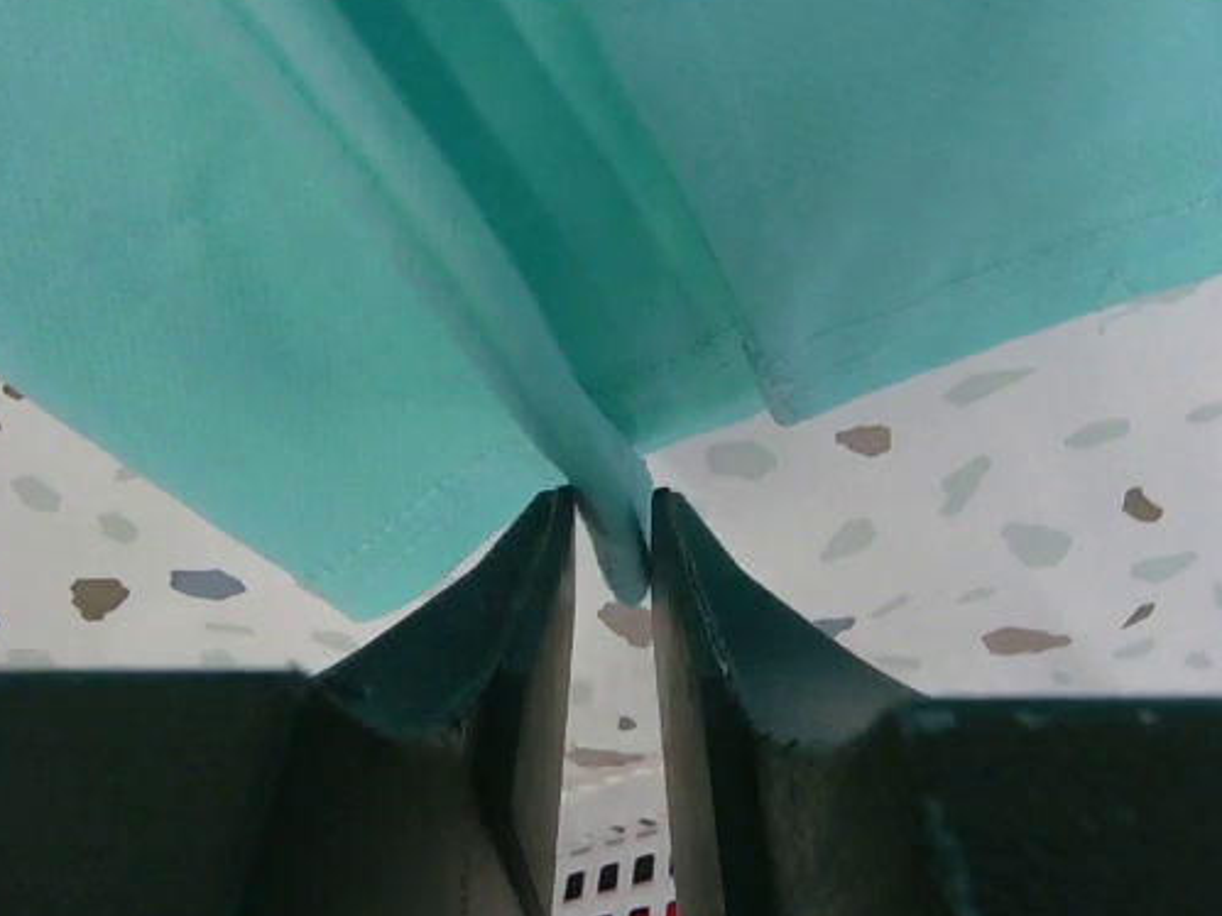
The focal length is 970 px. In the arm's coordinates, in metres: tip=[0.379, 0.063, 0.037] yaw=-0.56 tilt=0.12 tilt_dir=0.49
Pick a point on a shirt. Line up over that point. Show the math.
Shirt: at (843, 82)
Going straight down, the gripper lands at: (606, 483)
Gap right in the picture ≈ 0.030 m
Gap up in the picture ≈ 0.064 m
Picture right, in the arm's axes = (cos(yaw), sin(yaw)) = (cos(-0.56), sin(-0.56)) = (0.847, -0.531)
Picture up, in the arm's axes = (-sin(yaw), cos(yaw)) = (0.531, 0.847)
Move = gap right × picture right + gap up × picture up = 0.030 × (0.847, -0.531) + 0.064 × (0.531, 0.847) = (0.059, 0.038) m
Goal = tip + move = (0.379, 0.063) + (0.059, 0.038) = (0.438, 0.101) m
Distance to move = √(0.059² + 0.038²) = 0.070 m
Lined up before the move (within 0.02 m)? 0.070 ≥ 0.02, so no
